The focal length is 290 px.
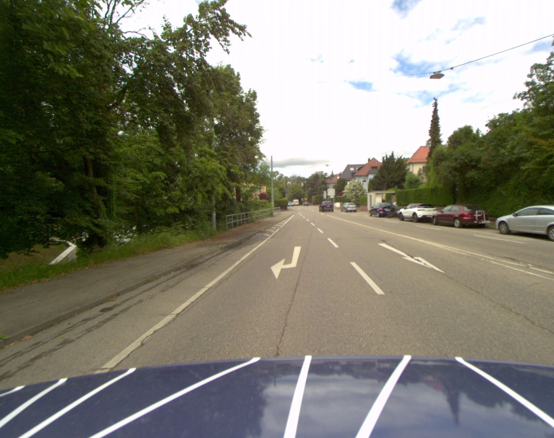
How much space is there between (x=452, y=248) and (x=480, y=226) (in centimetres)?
921

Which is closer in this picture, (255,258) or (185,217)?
(255,258)

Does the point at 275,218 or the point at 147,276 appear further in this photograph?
the point at 275,218

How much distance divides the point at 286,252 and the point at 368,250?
294 centimetres

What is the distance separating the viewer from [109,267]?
8.83 metres

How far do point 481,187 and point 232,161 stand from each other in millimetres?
16934

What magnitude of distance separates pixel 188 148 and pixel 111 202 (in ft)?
16.0

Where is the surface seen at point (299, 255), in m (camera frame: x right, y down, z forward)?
(0.80, 1.23, 9.99)

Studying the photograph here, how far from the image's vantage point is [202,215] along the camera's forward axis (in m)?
15.4

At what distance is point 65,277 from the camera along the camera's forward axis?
7.69 meters

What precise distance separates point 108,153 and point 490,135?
832 inches

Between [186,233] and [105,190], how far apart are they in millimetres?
5676

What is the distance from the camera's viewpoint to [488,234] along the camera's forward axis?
13314mm

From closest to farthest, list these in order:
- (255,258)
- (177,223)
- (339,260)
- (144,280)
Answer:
1. (144,280)
2. (339,260)
3. (255,258)
4. (177,223)

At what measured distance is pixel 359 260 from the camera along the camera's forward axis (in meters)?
8.29

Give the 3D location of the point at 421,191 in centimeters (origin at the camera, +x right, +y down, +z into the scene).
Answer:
(1434, -271, 2756)

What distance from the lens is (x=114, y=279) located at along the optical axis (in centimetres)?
744

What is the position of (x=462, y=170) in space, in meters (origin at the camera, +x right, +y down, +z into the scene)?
(12.59, -3.27, 18.49)

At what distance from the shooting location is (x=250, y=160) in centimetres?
2178

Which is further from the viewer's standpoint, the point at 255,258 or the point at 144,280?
the point at 255,258

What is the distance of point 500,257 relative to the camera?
7960 millimetres

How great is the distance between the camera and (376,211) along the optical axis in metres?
30.5

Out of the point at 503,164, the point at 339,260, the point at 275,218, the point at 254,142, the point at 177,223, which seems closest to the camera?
the point at 339,260
